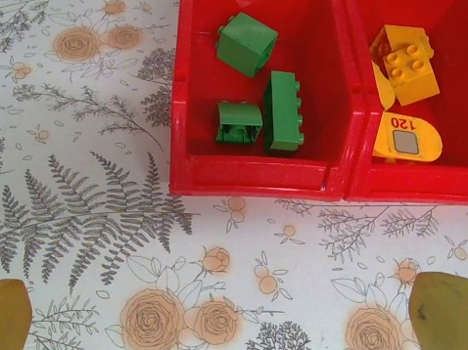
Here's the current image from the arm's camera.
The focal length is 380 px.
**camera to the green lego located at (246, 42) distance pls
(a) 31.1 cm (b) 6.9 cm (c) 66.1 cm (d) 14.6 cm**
a

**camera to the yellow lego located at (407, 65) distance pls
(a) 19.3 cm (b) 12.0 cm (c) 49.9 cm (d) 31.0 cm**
d

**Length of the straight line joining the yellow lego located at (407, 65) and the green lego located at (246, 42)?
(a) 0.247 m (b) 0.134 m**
b

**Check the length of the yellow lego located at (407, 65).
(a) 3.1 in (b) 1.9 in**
b

